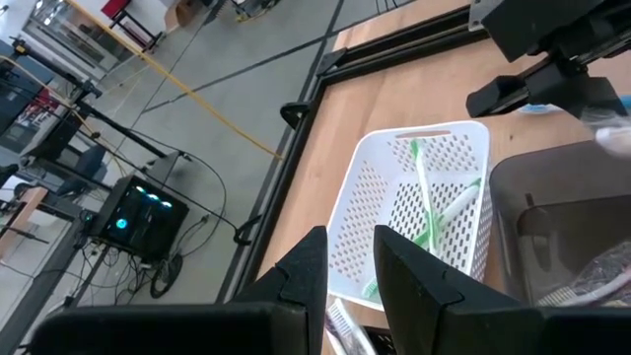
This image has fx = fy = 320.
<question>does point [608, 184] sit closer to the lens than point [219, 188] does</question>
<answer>Yes.</answer>
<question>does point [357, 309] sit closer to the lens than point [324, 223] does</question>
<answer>Yes.</answer>
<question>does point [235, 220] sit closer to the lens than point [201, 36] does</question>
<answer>Yes.</answer>
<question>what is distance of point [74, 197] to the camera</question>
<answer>About 8.7 ft.</answer>
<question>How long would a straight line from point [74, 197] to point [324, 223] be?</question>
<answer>About 9.9 ft.</answer>
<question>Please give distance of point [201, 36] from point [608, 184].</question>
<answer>About 19.0 ft.</answer>
